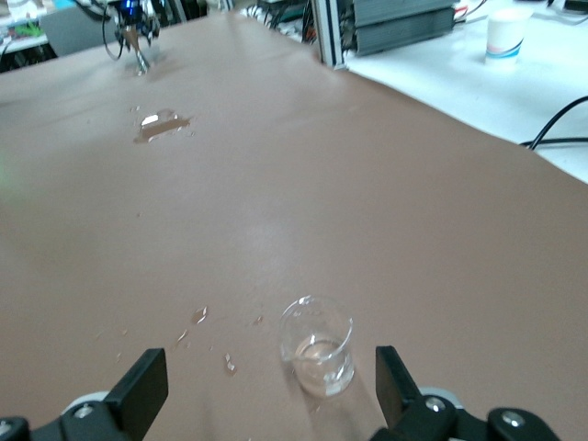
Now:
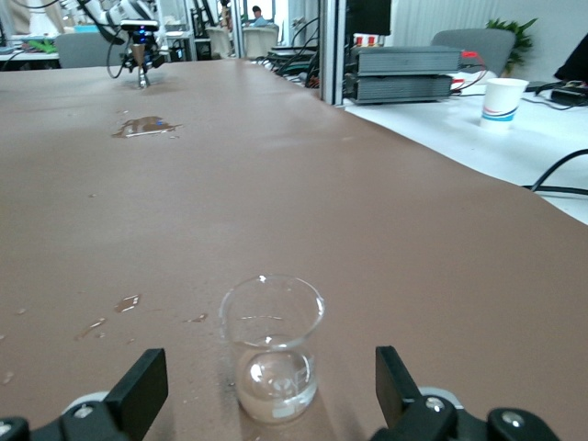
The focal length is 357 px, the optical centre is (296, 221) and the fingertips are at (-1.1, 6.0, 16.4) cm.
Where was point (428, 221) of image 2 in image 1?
[436, 199]
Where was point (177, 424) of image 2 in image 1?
[260, 404]
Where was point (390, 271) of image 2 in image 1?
[403, 259]
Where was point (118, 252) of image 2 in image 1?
[178, 268]
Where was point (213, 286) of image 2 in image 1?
[261, 290]
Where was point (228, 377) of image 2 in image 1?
[289, 366]
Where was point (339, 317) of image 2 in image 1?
[365, 308]
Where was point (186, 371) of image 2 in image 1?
[257, 365]
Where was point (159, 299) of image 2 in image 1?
[222, 307]
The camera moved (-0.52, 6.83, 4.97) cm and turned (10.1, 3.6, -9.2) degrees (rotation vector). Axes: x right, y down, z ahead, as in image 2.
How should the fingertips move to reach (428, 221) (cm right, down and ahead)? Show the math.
Match in image 1: (436, 199)
Lens distortion: small
Corrected for the turn = (436, 199) rotated by (-10.1, -3.6, 9.2) degrees = (409, 282)
Shift in y = 282 - 221 = 61 px
Pixels from centre = 282 - 221 = 61 px
Depth = (focal length * move down - pixels from centre * move ahead) / shift = (357 * 6.83 - 61 * 4.97) / 61 = (2438.31 - 303.17) / 61 = 2135.14 / 61 = 35.0 cm
Right of the camera = (x - centre x) * depth / focal length = (428 - 296) * 35.0 / 357 = 12.9 cm
Down from the camera = (y - centre y) * depth / focal length = (221 - 221) * 35.0 / 357 = 0.0 cm
From the fingertips = (right, down, depth) - fingertips = (12.9, 0.0, 35.0) - (-1.1, 6.0, 16.4) = (14.0, -6.0, 18.6) cm
Would closing now pinch that exact spot? no
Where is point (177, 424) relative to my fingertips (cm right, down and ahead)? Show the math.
Match in image 1: (260, 404)
Lens distortion: small
Corrected for the turn = (260, 404) rotated by (-10.1, -3.6, 9.2) degrees = (194, 483)
Shift in y = 483 - 424 = 59 px
Pixels from centre = 483 - 221 = 262 px
Depth = (focal length * move down - pixels from centre * move ahead) / shift = (357 * 6.83 - 262 * 4.97) / 59 = (2438.31 - 1302.14) / 59 = 1136.17 / 59 = 19.3 cm
Right of the camera = (x - centre x) * depth / focal length = (177 - 296) * 19.3 / 357 = -6.4 cm
Down from the camera = (y - centre y) * depth / focal length = (424 - 221) * 19.3 / 357 = 11.0 cm
From the fingertips = (right, down, depth) - fingertips = (-6.4, 11.0, 19.3) - (-1.1, 6.0, 16.4) = (-5.3, 5.0, 2.9) cm
Would closing now pinch that exact spot? no
